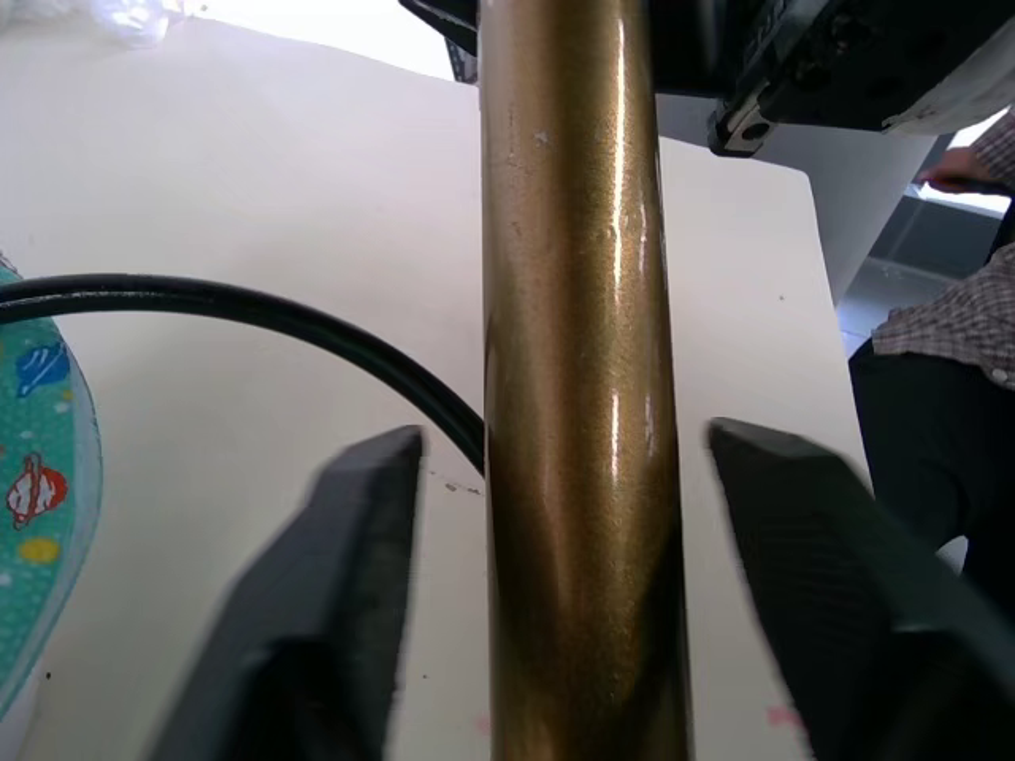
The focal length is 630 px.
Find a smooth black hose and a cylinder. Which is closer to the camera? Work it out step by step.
Smooth black hose: pixel (68, 294), depth ≈ 14.1 cm
Cylinder: pixel (587, 653), depth ≈ 7.6 cm
Comparison: 7.6 < 14.1
Closer to the camera: cylinder
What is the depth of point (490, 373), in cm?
9.3
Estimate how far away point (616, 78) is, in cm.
9.5
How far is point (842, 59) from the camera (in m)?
0.112
